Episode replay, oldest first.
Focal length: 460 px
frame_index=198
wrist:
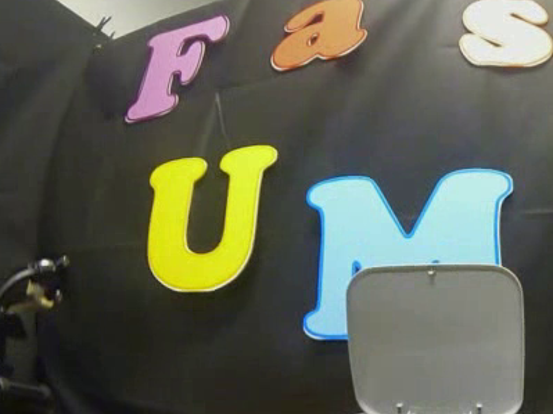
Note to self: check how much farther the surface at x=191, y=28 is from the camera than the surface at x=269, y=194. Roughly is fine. 288 millimetres
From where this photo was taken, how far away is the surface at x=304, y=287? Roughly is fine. 741 millimetres
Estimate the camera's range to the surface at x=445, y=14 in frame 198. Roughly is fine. 810 millimetres
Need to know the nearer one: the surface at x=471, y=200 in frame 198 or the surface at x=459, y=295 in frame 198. The surface at x=459, y=295 in frame 198
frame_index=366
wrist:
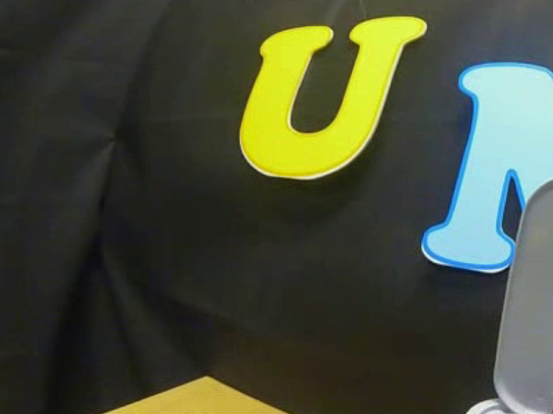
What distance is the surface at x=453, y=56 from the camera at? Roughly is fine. 534 millimetres
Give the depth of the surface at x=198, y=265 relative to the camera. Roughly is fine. 806 millimetres
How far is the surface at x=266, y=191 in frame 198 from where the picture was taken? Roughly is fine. 825 millimetres
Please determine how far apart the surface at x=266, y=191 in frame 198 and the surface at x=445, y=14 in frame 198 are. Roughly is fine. 536 millimetres
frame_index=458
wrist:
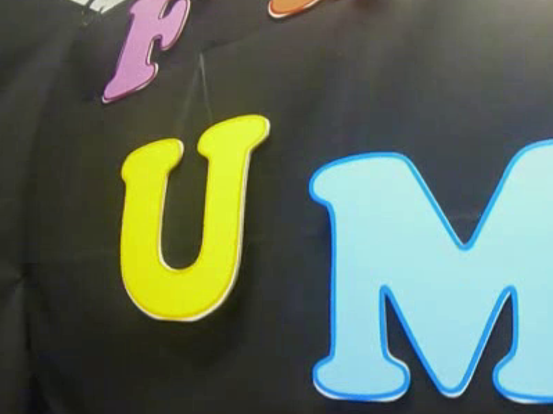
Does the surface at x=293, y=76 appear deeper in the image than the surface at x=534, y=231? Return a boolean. True
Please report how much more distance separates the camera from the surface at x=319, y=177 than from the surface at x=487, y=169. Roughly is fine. 106 millimetres
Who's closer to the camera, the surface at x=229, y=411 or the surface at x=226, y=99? The surface at x=229, y=411
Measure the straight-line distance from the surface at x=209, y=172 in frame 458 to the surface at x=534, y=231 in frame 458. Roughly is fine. 431 millimetres
